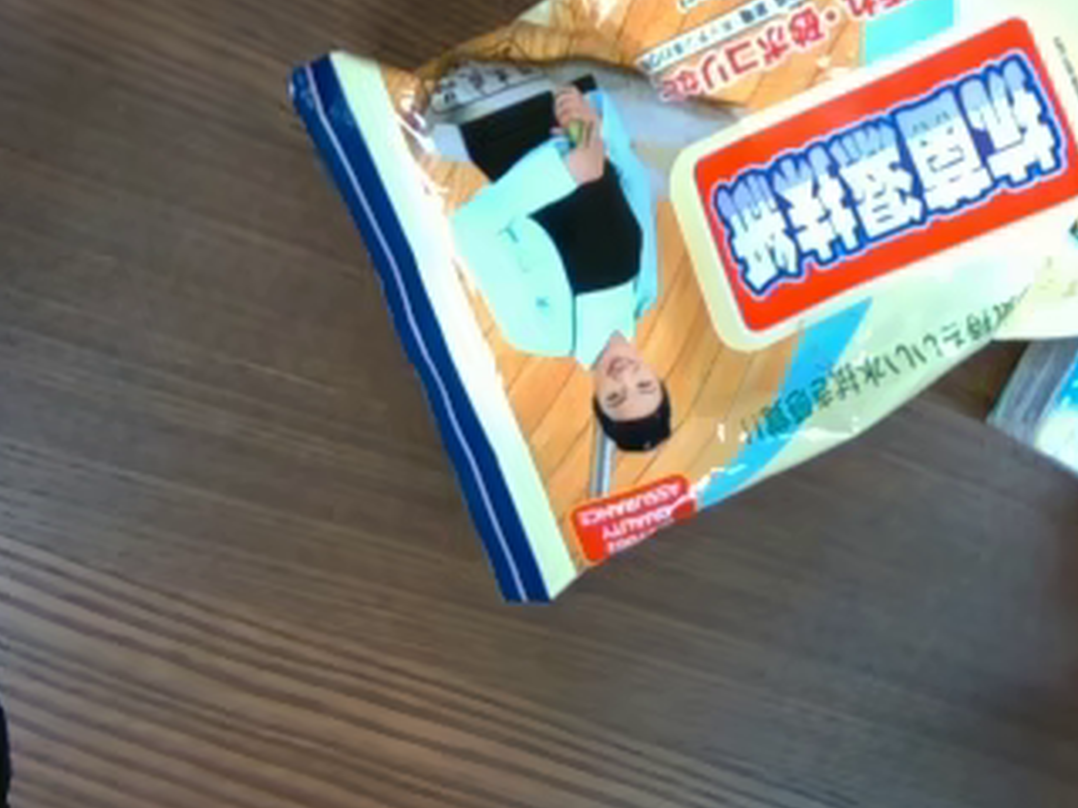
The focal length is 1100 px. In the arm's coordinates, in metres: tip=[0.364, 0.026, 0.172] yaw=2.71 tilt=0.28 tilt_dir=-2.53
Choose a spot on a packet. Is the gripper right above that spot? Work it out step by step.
Packet: pixel (739, 186)
Where the gripper would land: (448, 336)
Error right in the picture ≈ 0.065 m
Error up in the picture ≈ 0.032 m
Picture right, in the arm's axes = (cos(yaw), sin(yaw)) = (cos(2.71), sin(2.71)) = (-0.908, 0.418)
Picture up, in the arm's axes = (-sin(yaw), cos(yaw)) = (-0.418, -0.908)
Move = error right * picture right + error up * picture up = 0.065 * (-0.908, 0.418) + 0.032 * (-0.418, -0.908) = (-0.072, -0.002) m
New position = tip + move = (0.364, 0.026) + (-0.072, -0.002) = (0.292, 0.024) m
Distance to move = sqrt((-0.072)^2 + (-0.002)^2) = 0.072 m
Lined up (within 0.02 m)? 0.072 >= 0.02, so no
